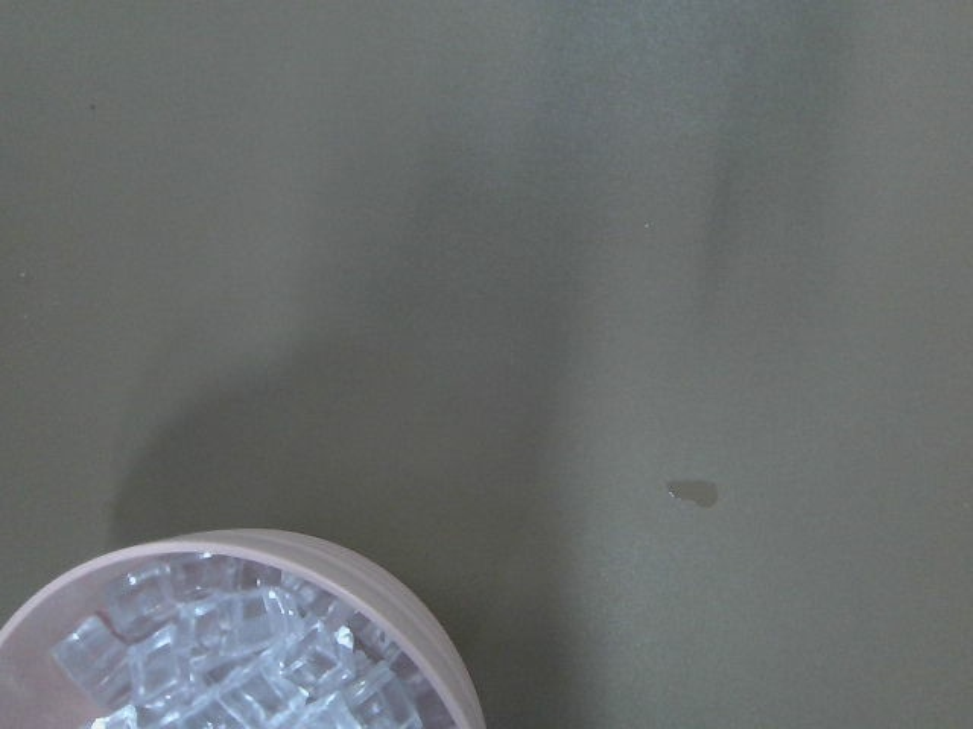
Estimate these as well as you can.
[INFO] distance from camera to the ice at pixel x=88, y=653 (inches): 11.2
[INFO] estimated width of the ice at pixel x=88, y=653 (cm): 3.4
